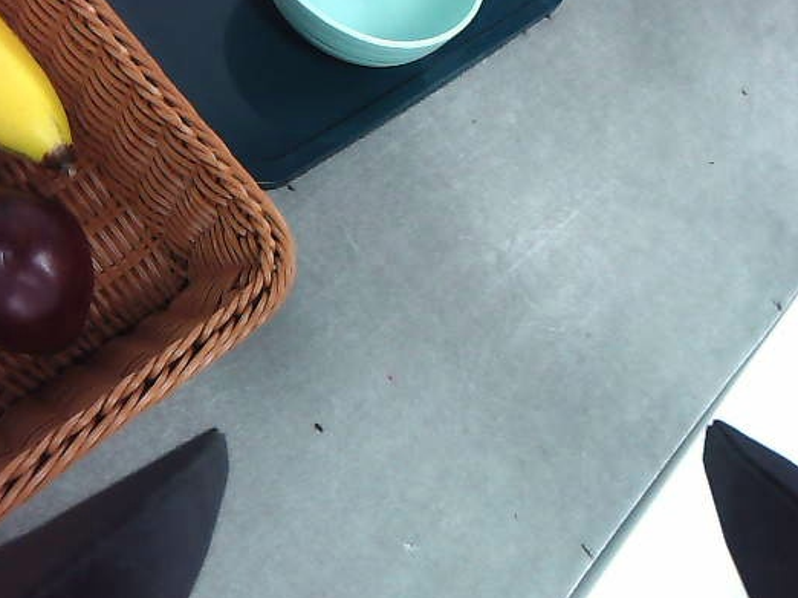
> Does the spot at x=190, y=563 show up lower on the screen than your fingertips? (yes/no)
yes
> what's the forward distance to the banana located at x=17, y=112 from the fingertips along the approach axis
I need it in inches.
6.8 inches
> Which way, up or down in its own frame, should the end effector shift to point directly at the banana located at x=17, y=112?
up
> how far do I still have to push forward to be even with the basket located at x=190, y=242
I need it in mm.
192 millimeters
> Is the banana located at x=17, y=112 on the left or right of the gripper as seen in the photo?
left
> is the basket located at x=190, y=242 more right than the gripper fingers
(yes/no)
no
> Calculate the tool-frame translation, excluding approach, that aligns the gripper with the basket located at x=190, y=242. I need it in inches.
4.9 inches to the left; 0.9 inches down
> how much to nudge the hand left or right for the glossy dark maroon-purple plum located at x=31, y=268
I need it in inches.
6.1 inches to the left
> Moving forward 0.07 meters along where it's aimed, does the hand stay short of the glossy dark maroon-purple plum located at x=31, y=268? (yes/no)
yes
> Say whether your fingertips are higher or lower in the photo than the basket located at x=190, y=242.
lower
